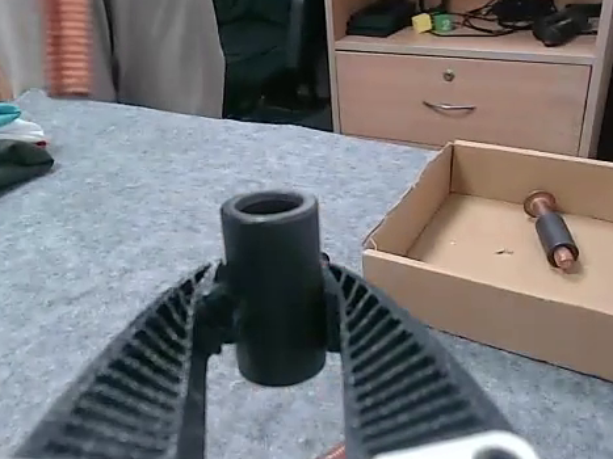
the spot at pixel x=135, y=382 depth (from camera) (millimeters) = 95
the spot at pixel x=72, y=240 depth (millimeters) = 417
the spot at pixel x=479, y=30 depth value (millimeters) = 1163
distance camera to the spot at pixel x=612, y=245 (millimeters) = 356
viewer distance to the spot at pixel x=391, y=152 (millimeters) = 489
